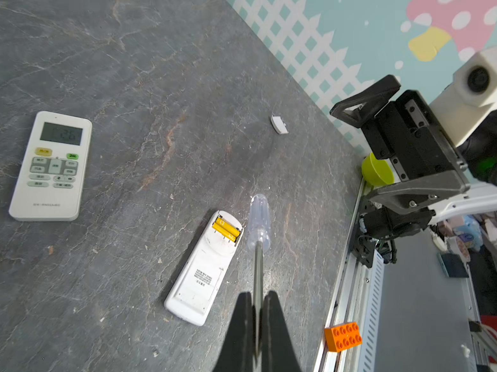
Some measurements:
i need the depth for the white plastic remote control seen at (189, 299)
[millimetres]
approx. 267 millimetres
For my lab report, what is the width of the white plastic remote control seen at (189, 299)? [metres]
approx. 0.054 metres
